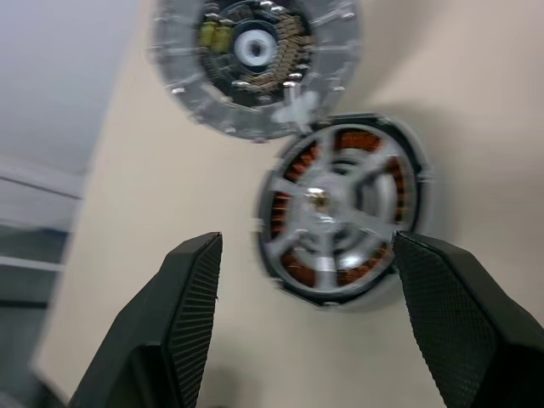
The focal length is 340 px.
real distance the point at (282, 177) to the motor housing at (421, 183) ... 76 millimetres
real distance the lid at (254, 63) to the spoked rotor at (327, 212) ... 80 millimetres
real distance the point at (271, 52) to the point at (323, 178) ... 64 millimetres
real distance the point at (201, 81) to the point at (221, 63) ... 14 millimetres
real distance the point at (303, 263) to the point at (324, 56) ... 96 millimetres
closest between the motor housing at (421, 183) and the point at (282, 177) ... the motor housing at (421, 183)
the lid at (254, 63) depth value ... 161 millimetres
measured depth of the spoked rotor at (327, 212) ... 158 millimetres
